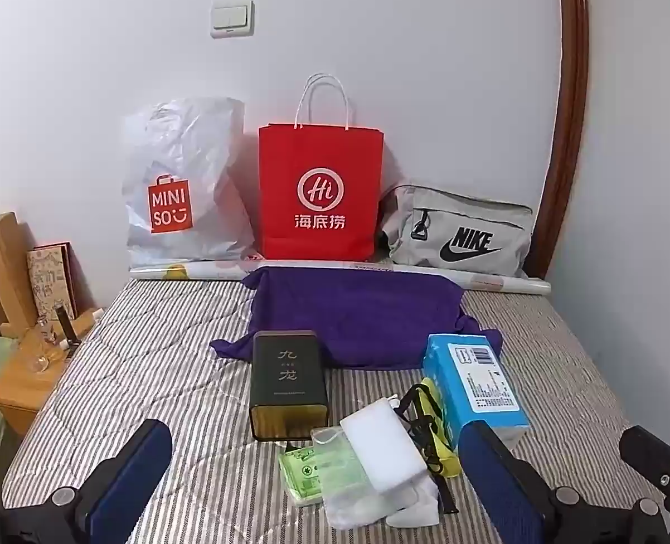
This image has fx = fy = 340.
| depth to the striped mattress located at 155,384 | 389 millimeters |
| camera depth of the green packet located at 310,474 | 278 millimeters |
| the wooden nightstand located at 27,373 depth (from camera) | 545 millimeters |
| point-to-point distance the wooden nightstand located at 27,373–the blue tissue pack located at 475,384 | 926 millimeters |
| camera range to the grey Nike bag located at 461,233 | 665 millimeters |
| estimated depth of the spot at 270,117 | 671 millimeters |
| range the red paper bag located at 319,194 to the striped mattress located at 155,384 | 438 millimeters |
